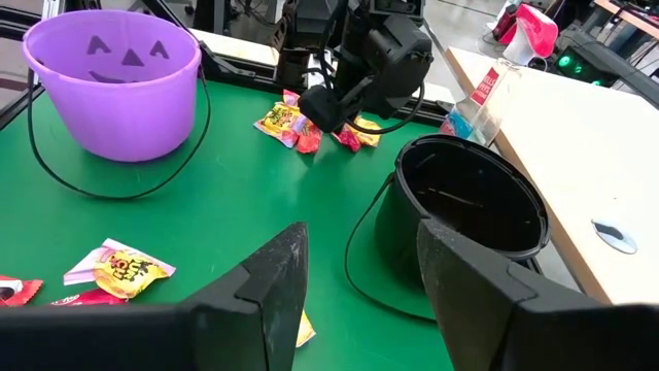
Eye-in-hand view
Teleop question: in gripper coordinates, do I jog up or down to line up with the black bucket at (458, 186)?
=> Down.
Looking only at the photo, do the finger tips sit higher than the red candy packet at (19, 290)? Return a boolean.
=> True.
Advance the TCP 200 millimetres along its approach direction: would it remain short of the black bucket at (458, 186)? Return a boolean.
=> True
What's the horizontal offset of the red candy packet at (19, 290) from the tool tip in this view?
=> Left: 28.1 centimetres.
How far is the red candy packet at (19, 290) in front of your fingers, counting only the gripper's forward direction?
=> Approx. 14.3 centimetres.
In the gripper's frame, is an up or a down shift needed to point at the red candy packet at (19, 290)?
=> Down.
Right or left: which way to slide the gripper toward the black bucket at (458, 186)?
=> Right.
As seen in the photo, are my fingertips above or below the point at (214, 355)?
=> Above.
